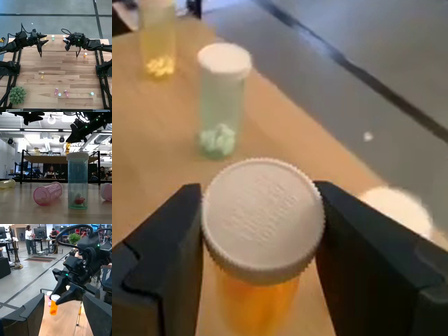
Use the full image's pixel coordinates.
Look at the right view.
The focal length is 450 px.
Q1. Tell me the width of the green bottle seen at (219,99) in the real world.
[A] 2 cm
[B] 1 cm
A1. [A] 2 cm

Q2. how far away is the green bottle seen at (219,99) from the camera in this shot
[A] 37 cm
[B] 23 cm
A2. [B] 23 cm

Q3. How far is the orange bottle seen at (255,246) to the green bottle seen at (219,99)?
[A] 30 cm
[B] 15 cm
A3. [B] 15 cm

